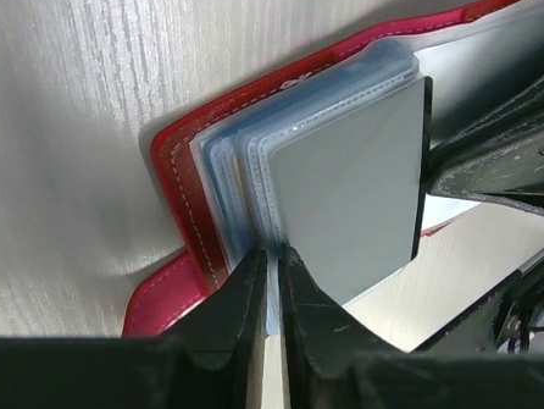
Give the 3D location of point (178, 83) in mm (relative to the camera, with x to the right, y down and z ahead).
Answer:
(-22, -29, 112)

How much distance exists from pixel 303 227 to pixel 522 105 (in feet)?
0.269

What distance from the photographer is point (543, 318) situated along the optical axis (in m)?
0.467

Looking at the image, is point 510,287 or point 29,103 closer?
point 29,103

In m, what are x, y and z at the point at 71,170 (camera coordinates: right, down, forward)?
(-0.045, -0.008, 0.105)

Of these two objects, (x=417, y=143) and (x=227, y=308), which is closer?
(x=227, y=308)

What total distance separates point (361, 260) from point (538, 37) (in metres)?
0.103

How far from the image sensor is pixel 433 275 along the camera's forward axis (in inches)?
10.96

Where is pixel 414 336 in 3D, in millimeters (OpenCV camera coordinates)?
(92, 85, 310)

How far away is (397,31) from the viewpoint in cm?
14.2

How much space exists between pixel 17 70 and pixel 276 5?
0.063 meters

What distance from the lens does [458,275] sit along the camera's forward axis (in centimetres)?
30.6

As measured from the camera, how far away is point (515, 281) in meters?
0.400

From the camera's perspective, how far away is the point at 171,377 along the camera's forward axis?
0.039m

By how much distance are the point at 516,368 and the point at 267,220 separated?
10.5 cm

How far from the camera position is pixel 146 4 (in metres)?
0.098

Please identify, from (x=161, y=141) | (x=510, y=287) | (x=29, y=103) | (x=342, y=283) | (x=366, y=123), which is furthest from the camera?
(x=510, y=287)

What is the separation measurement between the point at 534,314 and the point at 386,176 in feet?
1.162

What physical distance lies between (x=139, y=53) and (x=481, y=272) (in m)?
0.305

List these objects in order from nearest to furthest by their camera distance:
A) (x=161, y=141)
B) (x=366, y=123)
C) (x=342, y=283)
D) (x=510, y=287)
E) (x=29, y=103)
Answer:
(x=29, y=103), (x=161, y=141), (x=366, y=123), (x=342, y=283), (x=510, y=287)

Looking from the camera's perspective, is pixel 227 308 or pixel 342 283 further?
pixel 342 283

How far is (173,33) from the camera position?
0.105 metres

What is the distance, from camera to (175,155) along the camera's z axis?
117 millimetres
